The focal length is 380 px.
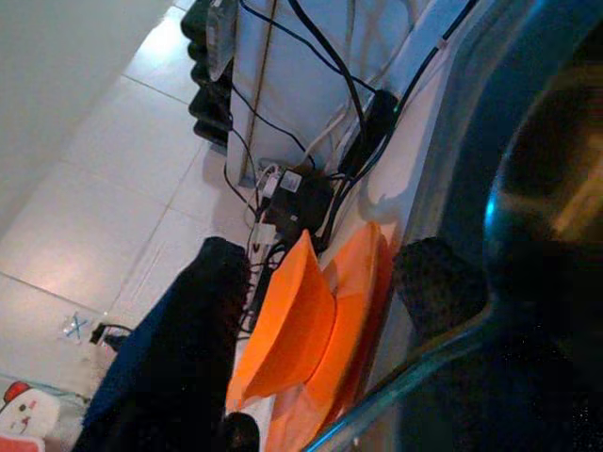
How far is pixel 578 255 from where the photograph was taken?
88 mm

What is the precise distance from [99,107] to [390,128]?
79.1 centimetres

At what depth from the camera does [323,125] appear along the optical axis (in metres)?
0.62

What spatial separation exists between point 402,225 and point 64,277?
790 millimetres

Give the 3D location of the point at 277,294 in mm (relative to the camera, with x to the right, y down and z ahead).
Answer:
(-32, 92, 470)

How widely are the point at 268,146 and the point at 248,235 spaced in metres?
0.25

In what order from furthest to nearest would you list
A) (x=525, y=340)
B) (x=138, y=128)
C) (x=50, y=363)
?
1. (x=138, y=128)
2. (x=50, y=363)
3. (x=525, y=340)

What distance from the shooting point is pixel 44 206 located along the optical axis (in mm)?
840

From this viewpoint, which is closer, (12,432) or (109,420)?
(109,420)

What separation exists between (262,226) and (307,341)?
0.45m

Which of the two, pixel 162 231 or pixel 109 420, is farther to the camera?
pixel 162 231

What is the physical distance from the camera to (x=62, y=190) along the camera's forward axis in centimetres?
85.7

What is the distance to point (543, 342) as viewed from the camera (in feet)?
0.22

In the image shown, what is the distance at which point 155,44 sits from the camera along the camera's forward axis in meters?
1.02

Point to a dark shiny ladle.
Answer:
(545, 189)

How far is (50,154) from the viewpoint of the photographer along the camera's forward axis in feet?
2.87

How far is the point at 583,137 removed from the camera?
0.303 feet

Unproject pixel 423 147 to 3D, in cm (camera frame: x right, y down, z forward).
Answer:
(11.1, -6.8, 34.3)
